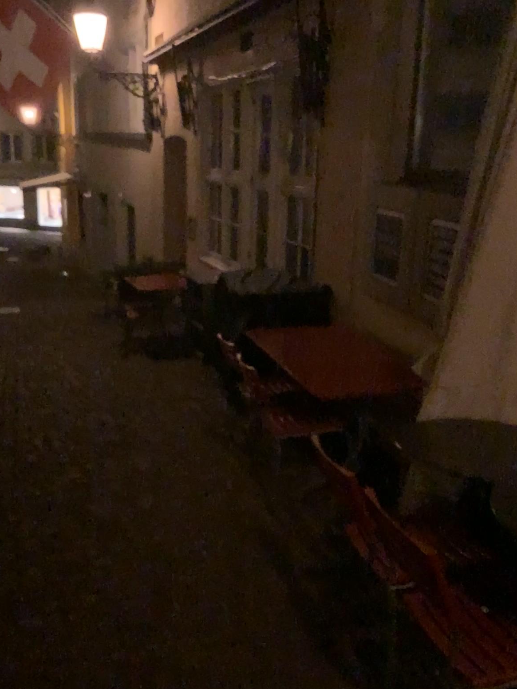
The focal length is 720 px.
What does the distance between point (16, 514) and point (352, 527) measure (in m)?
2.08

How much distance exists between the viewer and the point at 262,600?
112 inches

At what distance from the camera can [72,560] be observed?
319 cm

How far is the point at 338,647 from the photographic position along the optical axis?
8.34 feet

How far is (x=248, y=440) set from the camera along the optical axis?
4.63 metres

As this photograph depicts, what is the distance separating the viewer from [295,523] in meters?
3.53

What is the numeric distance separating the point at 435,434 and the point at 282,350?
6.28 feet

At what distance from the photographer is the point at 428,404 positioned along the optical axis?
2768mm

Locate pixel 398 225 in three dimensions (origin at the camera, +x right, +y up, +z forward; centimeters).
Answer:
(84, 72, 432)

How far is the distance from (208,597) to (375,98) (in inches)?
137

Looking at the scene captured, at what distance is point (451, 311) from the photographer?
279 centimetres

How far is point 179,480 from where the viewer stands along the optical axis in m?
4.09

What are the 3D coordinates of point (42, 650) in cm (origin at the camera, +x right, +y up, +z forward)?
(-77, -110, 255)

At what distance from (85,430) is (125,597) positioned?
7.26 feet

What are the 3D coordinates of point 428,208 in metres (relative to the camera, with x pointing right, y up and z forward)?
(0.95, 0.76, 4.02)

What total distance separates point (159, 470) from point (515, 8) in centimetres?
297

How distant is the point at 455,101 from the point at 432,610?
289cm

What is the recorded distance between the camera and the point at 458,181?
3.90 meters
